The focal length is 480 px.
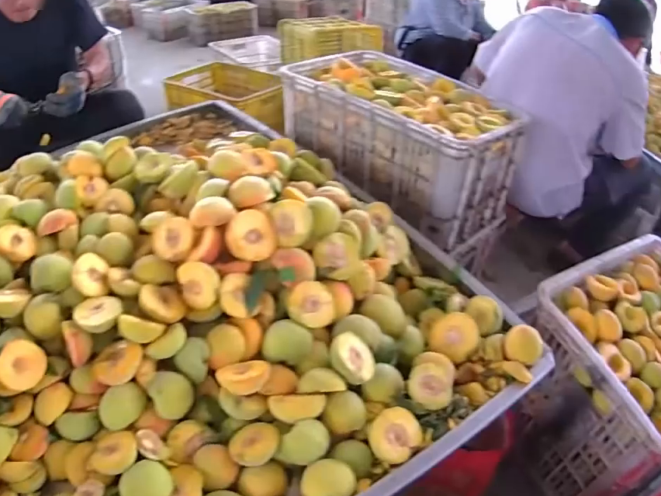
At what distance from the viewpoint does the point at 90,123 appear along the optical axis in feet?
3.793

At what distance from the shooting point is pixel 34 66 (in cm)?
122.9

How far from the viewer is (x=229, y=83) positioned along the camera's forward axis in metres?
2.227

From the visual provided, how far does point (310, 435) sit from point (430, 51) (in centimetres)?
246.2

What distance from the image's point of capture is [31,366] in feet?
1.575

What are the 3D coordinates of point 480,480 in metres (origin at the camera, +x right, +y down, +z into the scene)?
(0.311, 0.422, 0.816)

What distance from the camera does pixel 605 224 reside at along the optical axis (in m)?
1.553

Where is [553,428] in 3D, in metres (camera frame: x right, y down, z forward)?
(0.433, 0.300, 0.776)

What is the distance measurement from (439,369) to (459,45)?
2.348 m

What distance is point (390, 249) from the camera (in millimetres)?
772

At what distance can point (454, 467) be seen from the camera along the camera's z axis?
32.52 inches

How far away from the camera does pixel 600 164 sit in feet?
4.776

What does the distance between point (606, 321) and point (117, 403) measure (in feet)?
2.533

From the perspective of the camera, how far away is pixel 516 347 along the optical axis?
63.8cm

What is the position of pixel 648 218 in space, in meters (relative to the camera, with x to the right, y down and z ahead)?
(1.360, -0.205, 1.700)

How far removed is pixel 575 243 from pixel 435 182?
0.989m

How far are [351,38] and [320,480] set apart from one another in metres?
2.180
